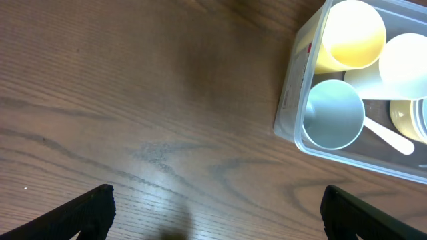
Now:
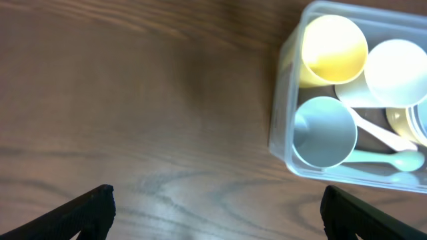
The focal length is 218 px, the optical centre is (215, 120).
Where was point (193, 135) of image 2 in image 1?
[201, 107]
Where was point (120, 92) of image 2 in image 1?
[132, 56]
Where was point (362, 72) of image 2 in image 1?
[377, 60]
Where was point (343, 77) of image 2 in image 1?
[358, 63]
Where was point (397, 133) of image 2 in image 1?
[398, 130]
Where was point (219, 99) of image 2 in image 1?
[231, 75]
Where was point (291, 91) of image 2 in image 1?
[307, 70]
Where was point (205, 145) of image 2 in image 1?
[211, 119]
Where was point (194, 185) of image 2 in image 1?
[196, 157]
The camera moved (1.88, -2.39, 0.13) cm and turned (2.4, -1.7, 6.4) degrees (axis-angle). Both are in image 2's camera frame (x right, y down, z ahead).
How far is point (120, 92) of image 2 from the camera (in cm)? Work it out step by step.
Match in image 1: (132, 56)
Lens distortion: small
Without the rotation = (132, 56) rotated by (-2.4, 1.7, -6.4) degrees = (134, 75)
Parallax in y = 75 - 92 = -17 px
Pixels from centre = 75 - 120 = -45 px
Depth = (focal length × move down - pixels from centre × move ahead) / parallax = (218 × (-2.39) - (-45) × 0.13) / (-17) = (-521.02 - (-5.85)) / (-17) = -515.17 / (-17) = 30.3 cm
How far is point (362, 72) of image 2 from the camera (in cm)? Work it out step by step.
Match in image 1: (377, 60)
Lens distortion: small
Without the rotation = (377, 60) rotated by (-2.4, 1.7, -6.4) degrees = (378, 50)
Parallax in y = 50 - 72 = -22 px
Pixels from centre = 50 - 120 = -70 px
Depth = (focal length × move down - pixels from centre × move ahead) / parallax = (218 × (-2.39) - (-70) × 0.13) / (-22) = (-521.02 - (-9.1)) / (-22) = -511.92 / (-22) = 23.3 cm
